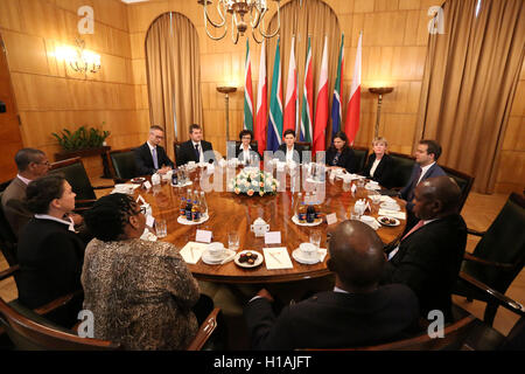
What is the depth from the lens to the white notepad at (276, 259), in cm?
168.2
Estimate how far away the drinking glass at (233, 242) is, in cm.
180.0
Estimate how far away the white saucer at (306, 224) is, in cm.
215.8
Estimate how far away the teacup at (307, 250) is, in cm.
166.8
